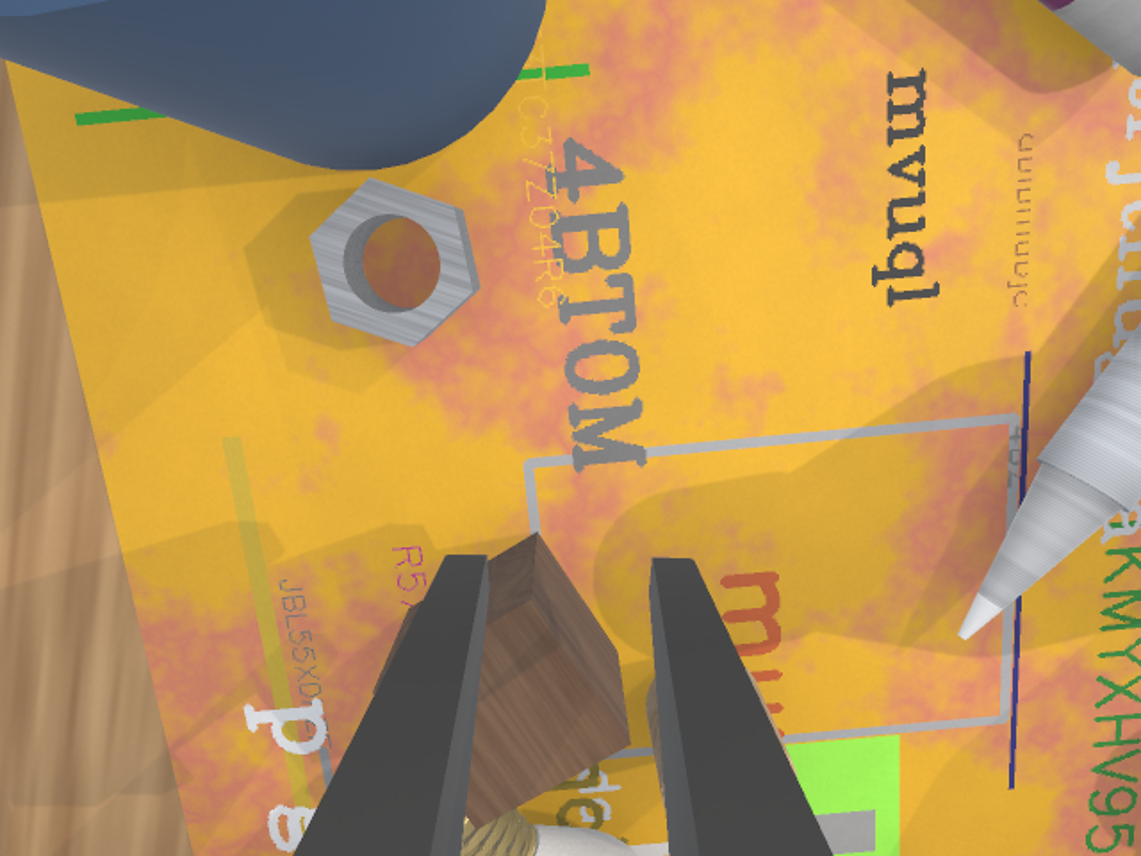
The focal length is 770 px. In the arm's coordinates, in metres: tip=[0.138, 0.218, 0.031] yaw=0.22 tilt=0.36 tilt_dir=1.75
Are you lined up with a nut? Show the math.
Nut: at (348, 263)
Spot straight below the gripper: (567, 497)
Offset right in the picture ≈ -0.040 m
Offset up in the picture ≈ 0.046 m
Picture right, in the arm's axes = (cos(yaw), sin(yaw)) = (cos(0.22), sin(0.22)) = (0.976, 0.218)
Picture up, in the arm's axes = (-sin(yaw), cos(yaw)) = (-0.218, 0.976)
Move = offset right × picture right + offset up × picture up = -0.040 × (0.976, 0.218) + 0.046 × (-0.218, 0.976) = (-0.049, 0.036) m
Target = tip + move = (0.138, 0.218) + (-0.049, 0.036) = (0.089, 0.254) m
Length of the move = √((-0.049)² + 0.036²) = 0.061 m
Lined up (within 0.02 m)? 0.061 ≥ 0.02, so no
